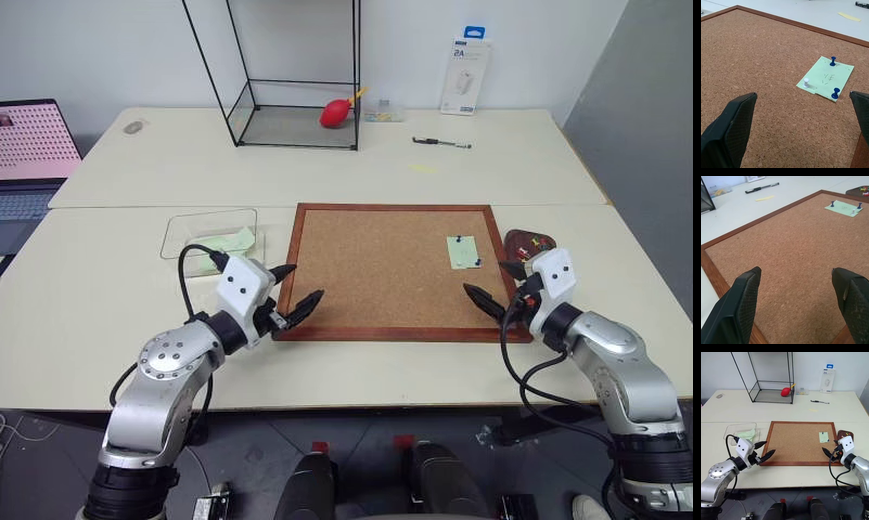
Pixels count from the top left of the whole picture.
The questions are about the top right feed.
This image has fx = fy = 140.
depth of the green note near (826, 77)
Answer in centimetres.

17.9 centimetres.

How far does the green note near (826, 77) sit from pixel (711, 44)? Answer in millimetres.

197 millimetres.

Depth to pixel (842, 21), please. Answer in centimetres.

30.5 centimetres.

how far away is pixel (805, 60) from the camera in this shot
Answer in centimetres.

20.4 centimetres.

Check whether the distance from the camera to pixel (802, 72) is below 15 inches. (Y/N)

Y.

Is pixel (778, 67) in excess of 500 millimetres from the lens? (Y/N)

N.

